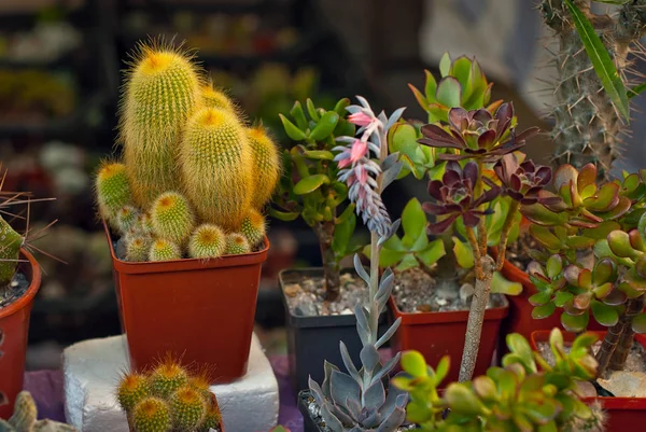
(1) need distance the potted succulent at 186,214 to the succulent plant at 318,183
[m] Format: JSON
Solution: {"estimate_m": 0.092}
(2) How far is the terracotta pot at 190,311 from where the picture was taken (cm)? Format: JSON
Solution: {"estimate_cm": 89.5}
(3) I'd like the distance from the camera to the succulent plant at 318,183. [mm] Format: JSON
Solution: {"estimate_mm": 908}
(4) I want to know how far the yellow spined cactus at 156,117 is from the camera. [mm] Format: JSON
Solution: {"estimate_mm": 879}
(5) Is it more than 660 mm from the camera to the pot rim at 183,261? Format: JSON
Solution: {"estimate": true}
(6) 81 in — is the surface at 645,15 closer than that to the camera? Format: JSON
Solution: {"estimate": true}
